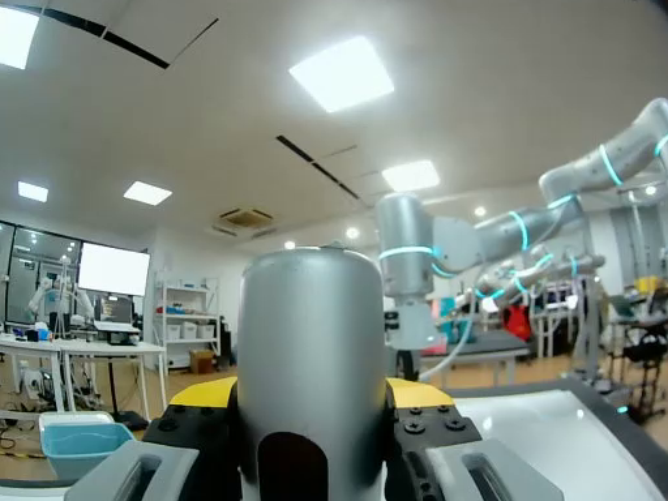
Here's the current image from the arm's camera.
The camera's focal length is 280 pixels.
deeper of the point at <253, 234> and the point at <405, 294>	The point at <253, 234>
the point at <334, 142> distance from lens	2.64 m
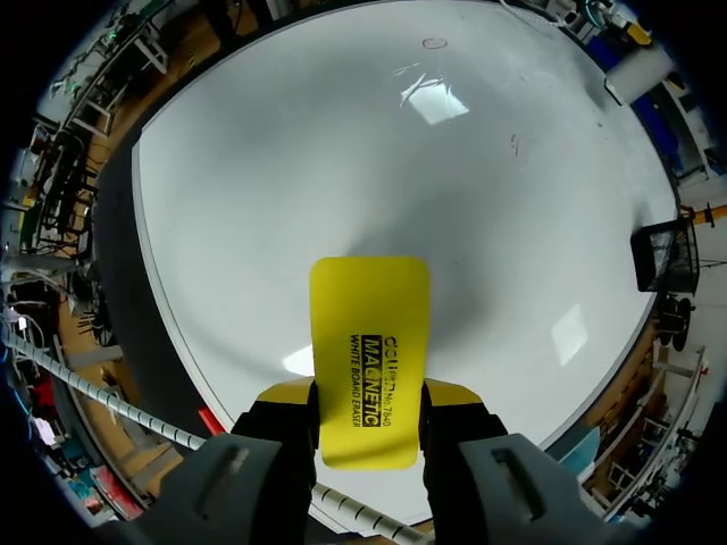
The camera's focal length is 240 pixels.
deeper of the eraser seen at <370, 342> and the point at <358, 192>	The point at <358, 192>
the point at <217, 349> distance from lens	0.15 m
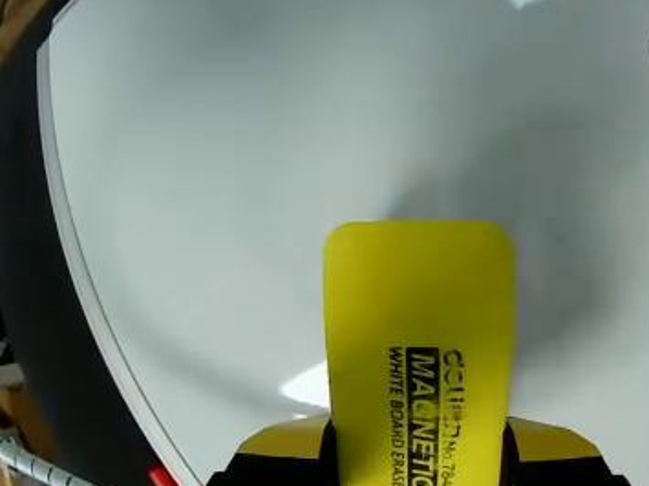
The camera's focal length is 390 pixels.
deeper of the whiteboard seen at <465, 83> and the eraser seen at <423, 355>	The whiteboard
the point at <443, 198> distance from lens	0.15 m
